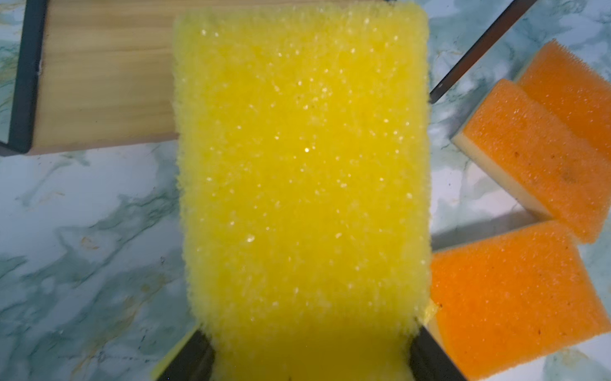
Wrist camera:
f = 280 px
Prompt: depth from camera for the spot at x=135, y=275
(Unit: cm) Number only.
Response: 18.5

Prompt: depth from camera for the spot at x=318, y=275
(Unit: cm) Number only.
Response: 7.6

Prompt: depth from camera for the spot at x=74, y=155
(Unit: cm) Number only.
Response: 19.5

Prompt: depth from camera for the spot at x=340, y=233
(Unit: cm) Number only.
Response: 7.4

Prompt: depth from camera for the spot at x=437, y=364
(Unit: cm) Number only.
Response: 7.3

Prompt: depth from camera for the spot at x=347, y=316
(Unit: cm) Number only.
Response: 7.7

